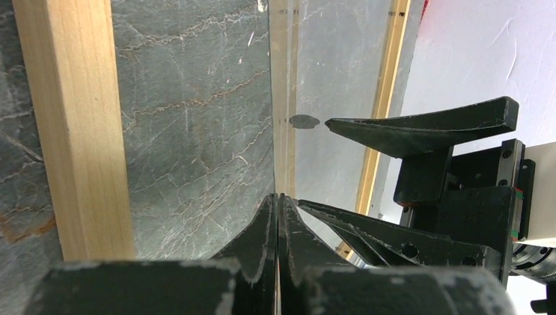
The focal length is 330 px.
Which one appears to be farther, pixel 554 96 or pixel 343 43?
pixel 554 96

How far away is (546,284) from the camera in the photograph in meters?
0.249

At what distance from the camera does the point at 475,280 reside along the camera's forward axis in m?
0.032

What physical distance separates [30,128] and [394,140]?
219 mm

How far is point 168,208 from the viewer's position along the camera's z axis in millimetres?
141

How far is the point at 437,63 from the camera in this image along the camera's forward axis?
62.6 cm

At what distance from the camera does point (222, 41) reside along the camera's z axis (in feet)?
0.475

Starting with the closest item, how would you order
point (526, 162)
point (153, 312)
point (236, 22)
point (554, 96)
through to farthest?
point (153, 312) → point (236, 22) → point (526, 162) → point (554, 96)

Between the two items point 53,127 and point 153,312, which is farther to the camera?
point 53,127

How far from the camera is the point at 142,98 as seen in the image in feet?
0.381

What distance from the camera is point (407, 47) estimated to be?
1.744 ft

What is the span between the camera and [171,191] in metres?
0.139

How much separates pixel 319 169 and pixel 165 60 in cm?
20.1

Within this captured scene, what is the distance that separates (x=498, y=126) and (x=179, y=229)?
0.189 metres

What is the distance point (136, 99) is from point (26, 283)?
0.065 meters

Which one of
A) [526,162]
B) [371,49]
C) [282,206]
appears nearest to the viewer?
[282,206]

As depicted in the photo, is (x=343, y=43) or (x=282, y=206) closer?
(x=282, y=206)

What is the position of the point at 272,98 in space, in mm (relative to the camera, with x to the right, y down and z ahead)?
(-4, -35, 194)

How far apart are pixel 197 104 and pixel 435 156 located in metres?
0.183

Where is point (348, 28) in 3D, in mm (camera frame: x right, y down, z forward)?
(60, -109, 276)

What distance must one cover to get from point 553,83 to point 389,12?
14.93 inches

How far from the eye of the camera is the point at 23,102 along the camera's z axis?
8.5cm

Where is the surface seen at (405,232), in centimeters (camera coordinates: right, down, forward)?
(8.0, 4.7, 20.0)
